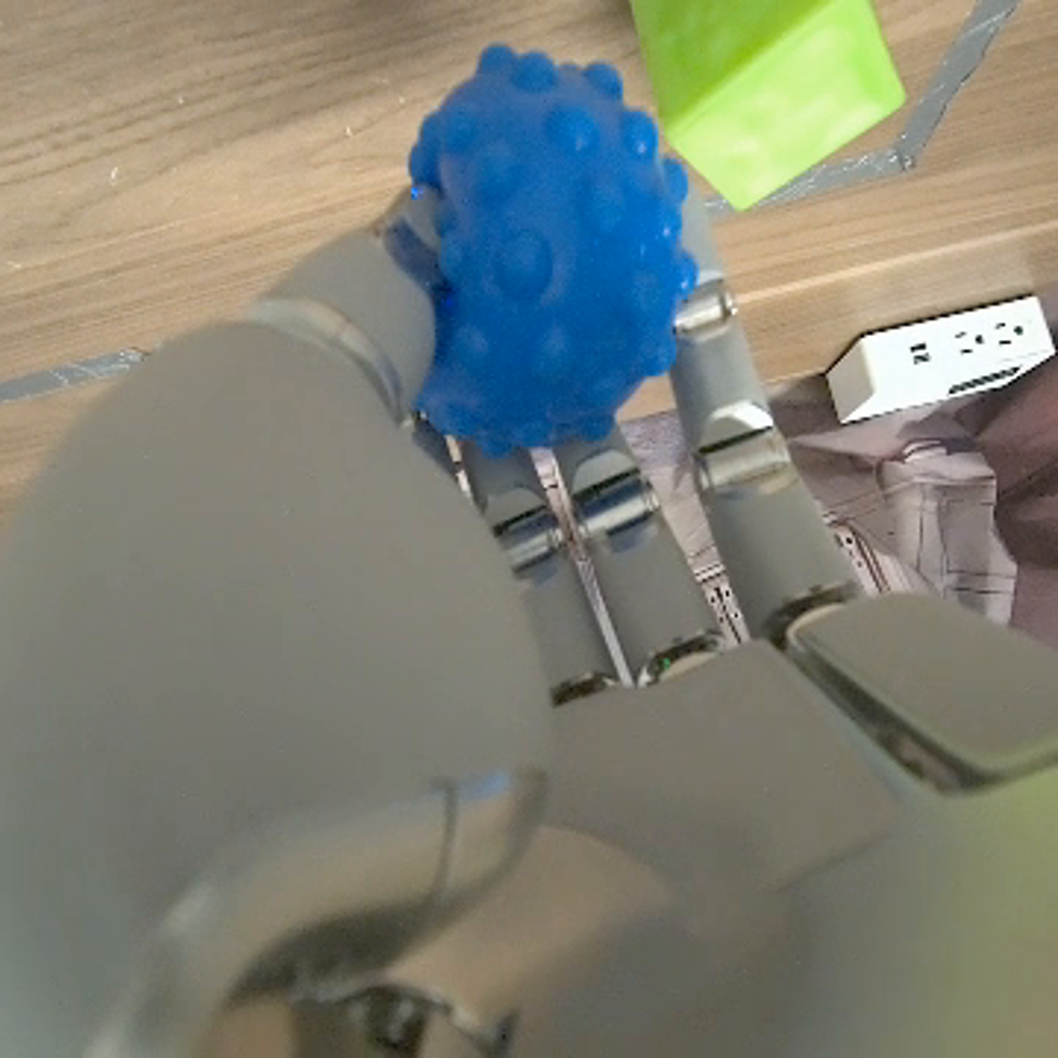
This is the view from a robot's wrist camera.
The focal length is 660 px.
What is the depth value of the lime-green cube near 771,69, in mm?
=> Close to 169 mm.
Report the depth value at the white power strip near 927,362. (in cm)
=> 49.6 cm from the camera.
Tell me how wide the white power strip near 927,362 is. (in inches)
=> 2.4 in wide.
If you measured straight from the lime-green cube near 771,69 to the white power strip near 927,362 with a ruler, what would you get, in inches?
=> It's about 15.9 in.
